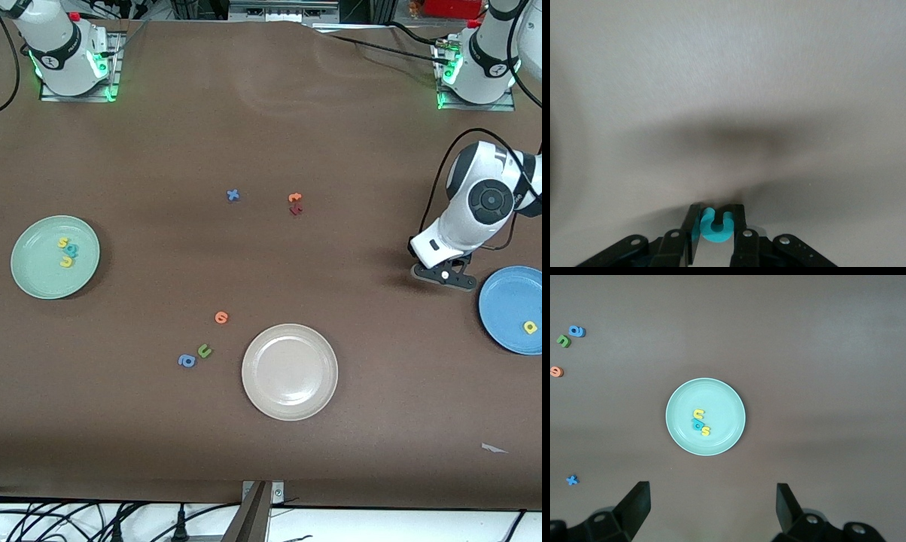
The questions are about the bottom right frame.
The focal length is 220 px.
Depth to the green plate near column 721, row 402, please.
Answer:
54.8cm
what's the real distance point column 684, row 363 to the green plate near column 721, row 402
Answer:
13.7cm
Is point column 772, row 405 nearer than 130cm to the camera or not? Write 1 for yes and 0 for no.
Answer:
1
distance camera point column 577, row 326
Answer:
52.4cm
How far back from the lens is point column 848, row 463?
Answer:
57.8cm
